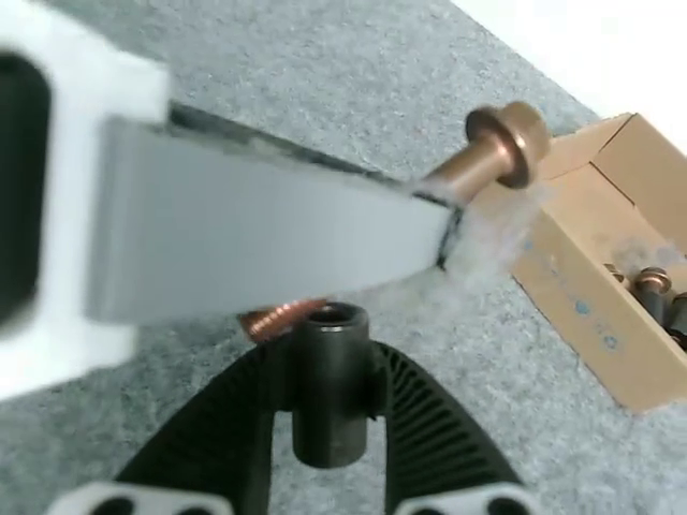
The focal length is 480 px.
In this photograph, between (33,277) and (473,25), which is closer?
(33,277)

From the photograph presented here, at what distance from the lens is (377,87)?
364mm

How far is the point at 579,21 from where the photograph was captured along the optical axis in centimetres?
41.8

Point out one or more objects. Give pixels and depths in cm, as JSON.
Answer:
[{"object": "dark sleeve", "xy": [327, 387], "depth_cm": 11.2}]

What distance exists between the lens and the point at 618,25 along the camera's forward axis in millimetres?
400

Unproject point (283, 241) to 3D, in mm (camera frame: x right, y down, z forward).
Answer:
(-9, -2, 63)

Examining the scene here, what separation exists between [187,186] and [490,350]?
23.4 centimetres

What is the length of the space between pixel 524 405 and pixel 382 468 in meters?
0.085

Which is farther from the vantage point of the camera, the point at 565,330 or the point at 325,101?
the point at 325,101

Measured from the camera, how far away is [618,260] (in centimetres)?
33.2

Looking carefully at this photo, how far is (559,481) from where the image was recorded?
23.0 cm

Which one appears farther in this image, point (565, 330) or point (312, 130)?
point (312, 130)

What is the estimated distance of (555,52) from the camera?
1.448 feet

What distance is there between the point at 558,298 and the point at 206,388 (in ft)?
0.744

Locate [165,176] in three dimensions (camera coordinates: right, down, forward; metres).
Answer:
(-0.020, -0.009, 0.052)

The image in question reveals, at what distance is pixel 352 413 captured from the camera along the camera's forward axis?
0.116 metres

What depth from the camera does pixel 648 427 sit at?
0.863 feet

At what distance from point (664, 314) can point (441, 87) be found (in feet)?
0.753
